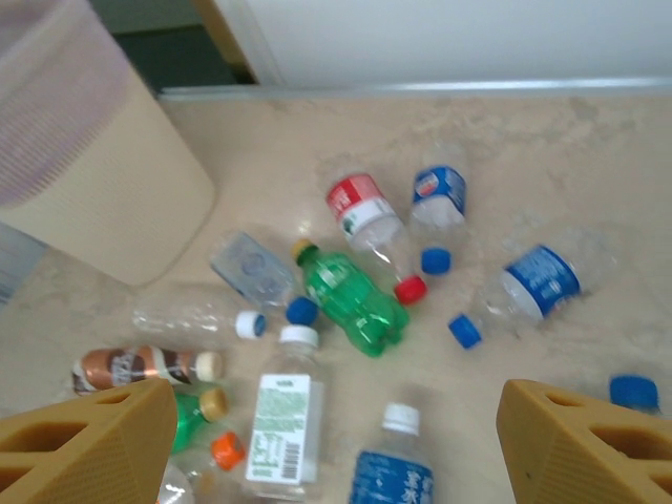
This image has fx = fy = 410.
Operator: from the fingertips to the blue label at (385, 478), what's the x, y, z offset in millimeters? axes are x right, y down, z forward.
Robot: (39, 138, 215)
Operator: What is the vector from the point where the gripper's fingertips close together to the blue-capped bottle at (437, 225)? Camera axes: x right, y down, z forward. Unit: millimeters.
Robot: (107, -59, 335)
